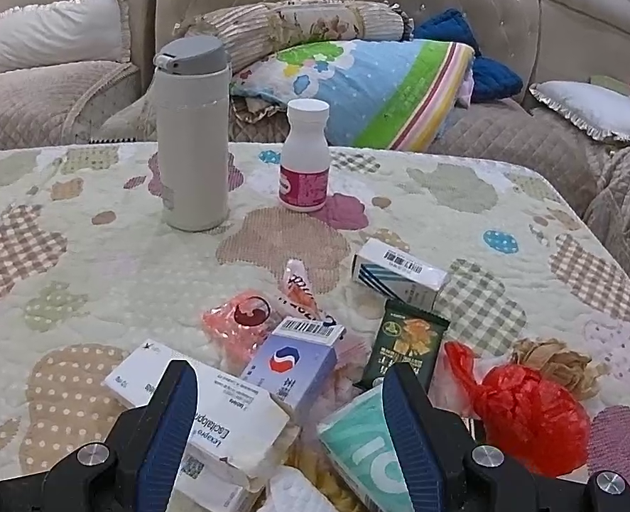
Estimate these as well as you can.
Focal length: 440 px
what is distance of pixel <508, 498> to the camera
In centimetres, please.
6.4
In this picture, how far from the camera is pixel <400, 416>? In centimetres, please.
10.4
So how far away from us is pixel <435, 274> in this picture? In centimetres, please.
33.2
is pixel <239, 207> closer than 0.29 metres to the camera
no
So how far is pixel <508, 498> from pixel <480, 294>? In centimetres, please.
31.9
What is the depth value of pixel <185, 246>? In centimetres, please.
37.5
